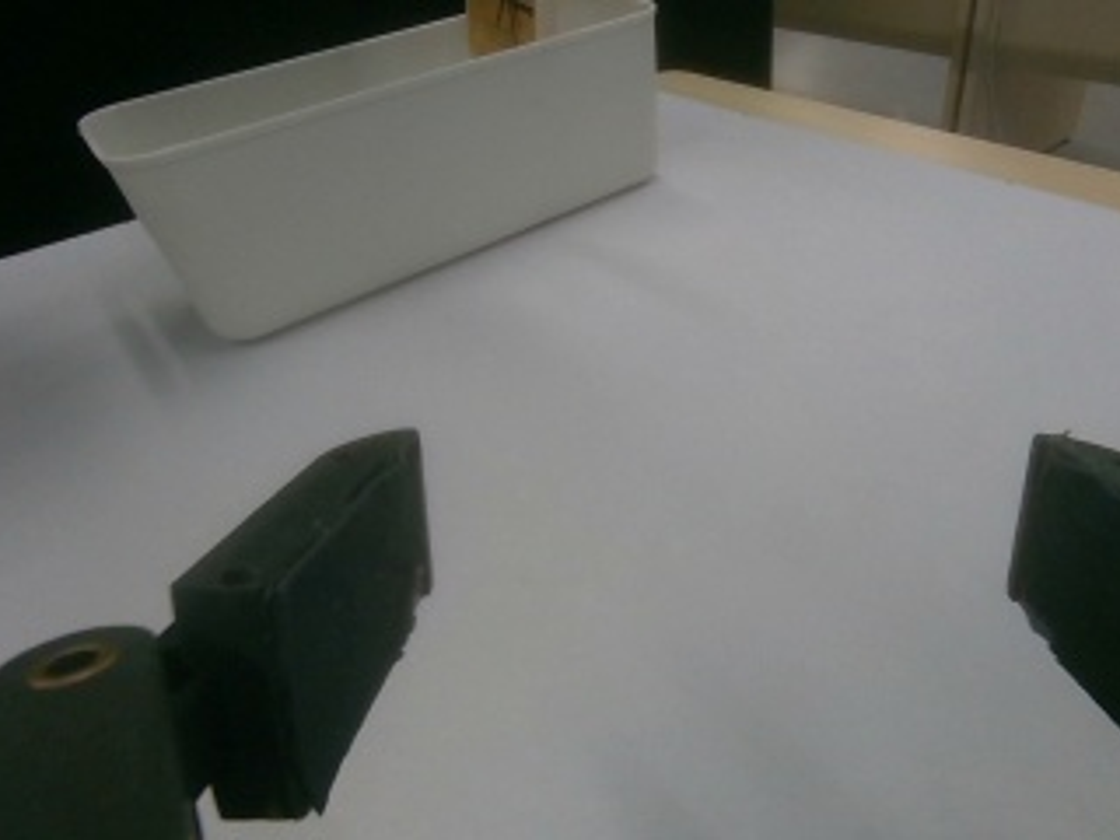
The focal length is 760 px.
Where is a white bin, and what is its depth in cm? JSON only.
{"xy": [323, 169], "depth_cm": 33.8}
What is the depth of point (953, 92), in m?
1.717
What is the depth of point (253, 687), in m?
0.062
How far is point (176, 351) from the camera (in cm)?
35.9
